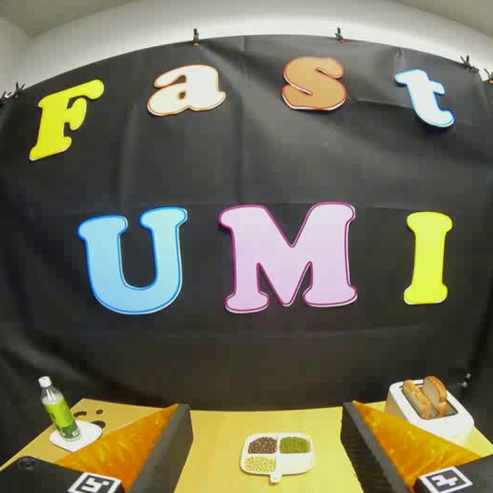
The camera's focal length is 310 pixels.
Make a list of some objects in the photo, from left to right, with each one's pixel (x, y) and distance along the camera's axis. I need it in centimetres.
1. green bottle: [54, 402]; 56.2 cm
2. colorful letter cutout: [68, 106]; 68.8 cm
3. colorful letter cutout: [101, 235]; 76.9 cm
4. colorful letter cutout: [195, 88]; 73.5 cm
5. white divided plate: [287, 464]; 54.4 cm
6. colorful letter cutout: [313, 84]; 75.7 cm
7. colorful letter cutout: [320, 246]; 81.7 cm
8. colorful letter cutout: [422, 90]; 76.7 cm
9. colorful letter cutout: [430, 229]; 83.7 cm

